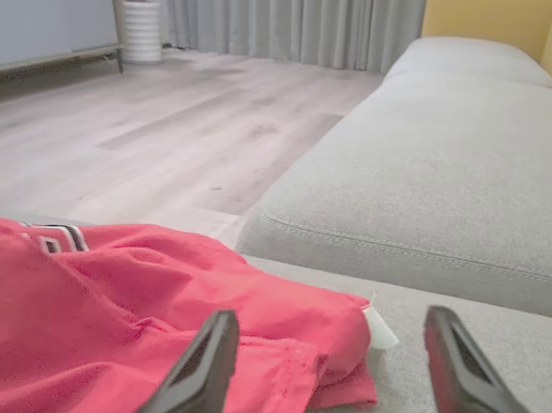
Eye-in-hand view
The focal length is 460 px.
The camera is separated from point x=18, y=70 by 2.834 m.
The distance between the lens and point x=93, y=359 is 0.220 m.
Point x=400, y=282 sits 0.481 m from the camera.
Point x=37, y=376 appears at a camera distance of 0.204 m.
The distance between the camera and point x=449, y=378 comes out to 0.080 m.
Comparing how far point x=538, y=211 and point x=152, y=266 are from the camera, the farther is point x=538, y=211.
